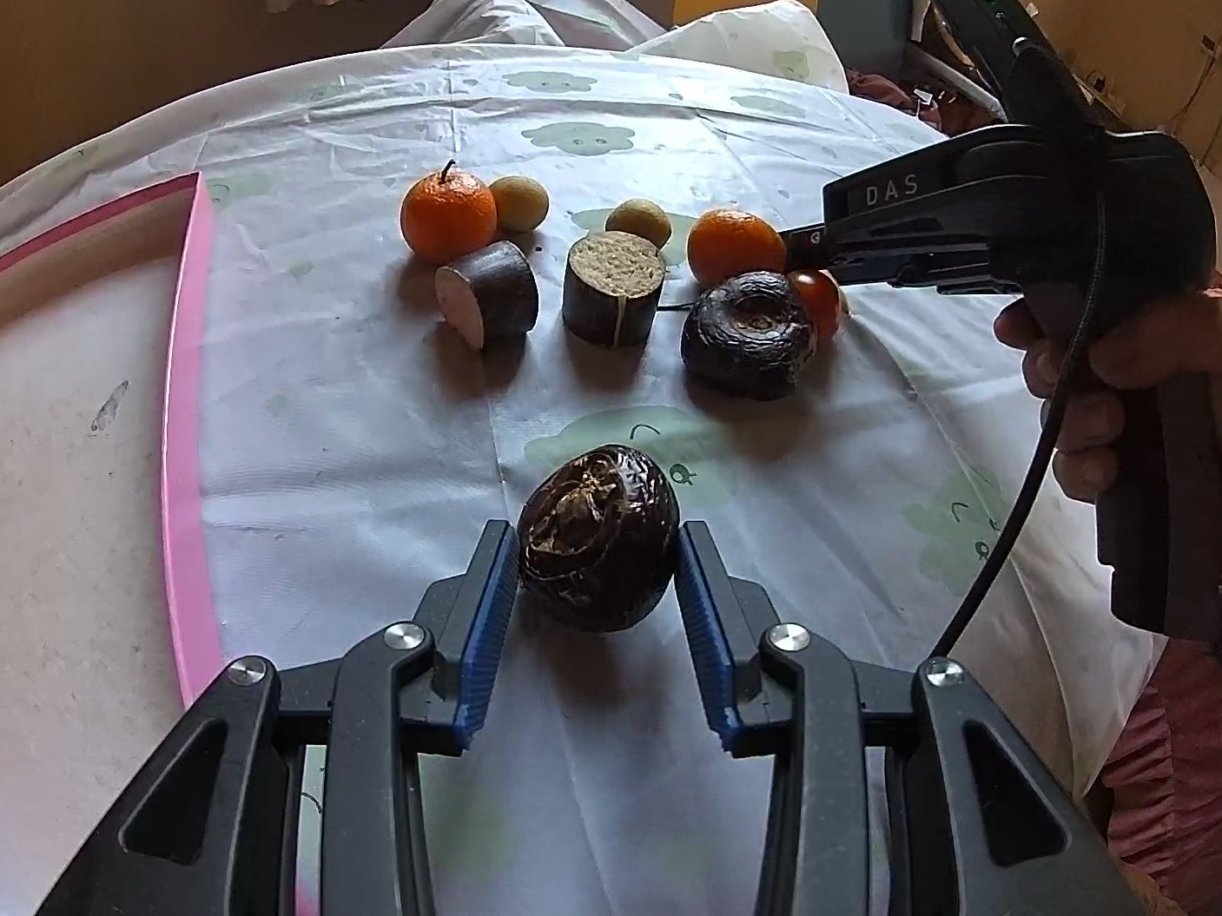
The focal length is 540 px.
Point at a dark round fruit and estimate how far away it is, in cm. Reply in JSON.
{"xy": [748, 333], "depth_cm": 17.0}
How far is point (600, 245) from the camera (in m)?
0.183
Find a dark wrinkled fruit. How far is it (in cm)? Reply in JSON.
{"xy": [598, 525], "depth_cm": 10.8}
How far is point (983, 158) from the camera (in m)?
0.097
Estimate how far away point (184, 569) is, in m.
0.094
